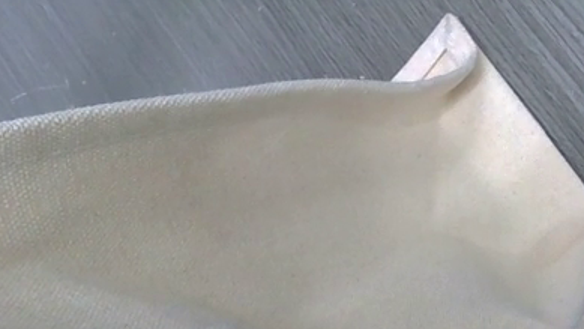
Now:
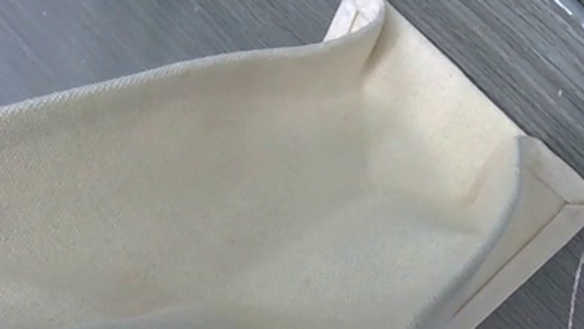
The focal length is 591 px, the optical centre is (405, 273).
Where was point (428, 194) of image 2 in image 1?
[492, 249]
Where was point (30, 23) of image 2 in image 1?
out of view
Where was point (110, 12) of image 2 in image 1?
out of view
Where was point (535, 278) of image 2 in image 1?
out of view
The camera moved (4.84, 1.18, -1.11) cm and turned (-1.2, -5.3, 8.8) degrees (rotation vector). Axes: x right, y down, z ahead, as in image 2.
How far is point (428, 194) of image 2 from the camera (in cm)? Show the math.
In image 1: (492, 249)
Lens distortion: small
Corrected for the turn = (492, 249) rotated by (1.2, 5.3, -8.8) degrees = (543, 219)
Disparity in x = 543 - 428 = 115 px
Pixels from centre = 543 - 405 = 138 px
Depth = (focal length * move right - pixels from centre * move ahead) / disparity = (591 * 4.84 - 138 * (-1.11)) / 115 = (2860.44 - (-153.18)) / 115 = 3013.62 / 115 = 26.2 cm
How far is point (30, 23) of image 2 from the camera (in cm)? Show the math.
In image 1: out of view, so can't triangulate
Depth ~ 43.4 cm
